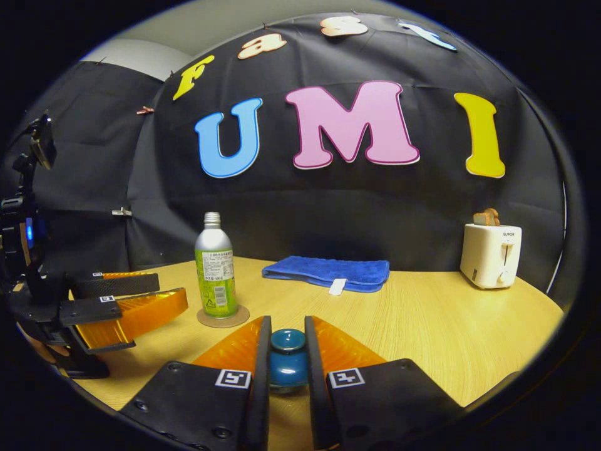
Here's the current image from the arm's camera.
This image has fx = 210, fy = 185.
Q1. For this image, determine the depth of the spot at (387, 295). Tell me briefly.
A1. The depth is 0.409 metres.

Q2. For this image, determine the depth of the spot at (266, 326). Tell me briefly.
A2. The depth is 0.118 metres.

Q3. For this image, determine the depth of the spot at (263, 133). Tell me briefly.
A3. The depth is 0.668 metres.

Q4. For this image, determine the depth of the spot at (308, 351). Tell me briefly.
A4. The depth is 0.086 metres.

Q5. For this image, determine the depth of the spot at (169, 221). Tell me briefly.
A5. The depth is 0.962 metres.

